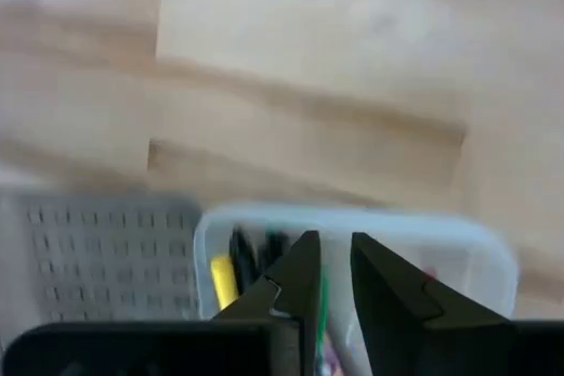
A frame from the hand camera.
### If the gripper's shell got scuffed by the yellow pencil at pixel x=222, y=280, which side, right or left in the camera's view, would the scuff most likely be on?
left

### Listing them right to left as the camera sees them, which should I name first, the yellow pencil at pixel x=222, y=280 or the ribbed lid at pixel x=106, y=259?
the yellow pencil

